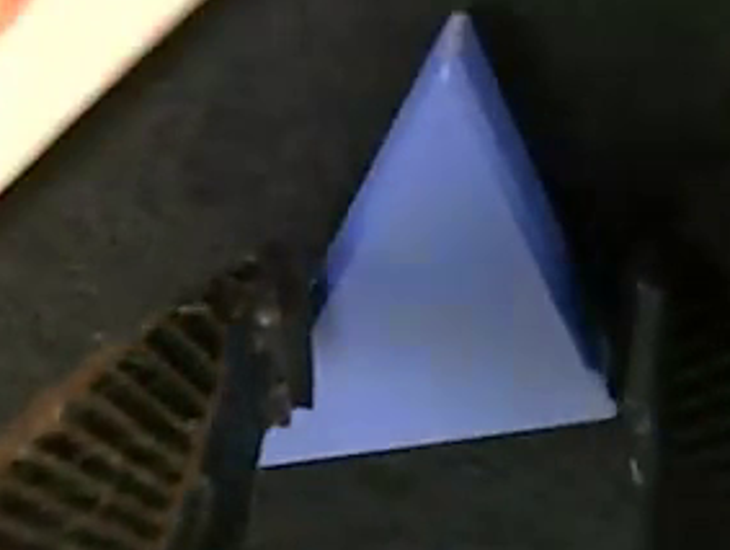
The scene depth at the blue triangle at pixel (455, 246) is 0.11 meters.
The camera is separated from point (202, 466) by 0.10 meters.
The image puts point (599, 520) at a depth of 0.15 meters.
